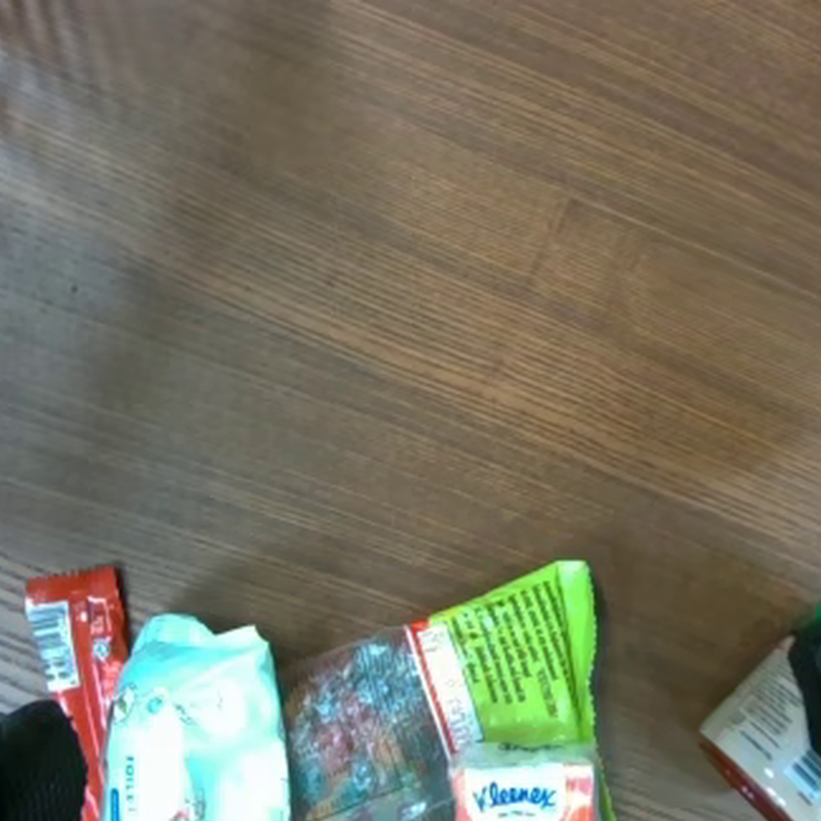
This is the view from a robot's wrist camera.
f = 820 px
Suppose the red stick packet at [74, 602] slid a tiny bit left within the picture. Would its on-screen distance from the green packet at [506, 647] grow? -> yes
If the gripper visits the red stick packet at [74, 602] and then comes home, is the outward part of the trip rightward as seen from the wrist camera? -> no
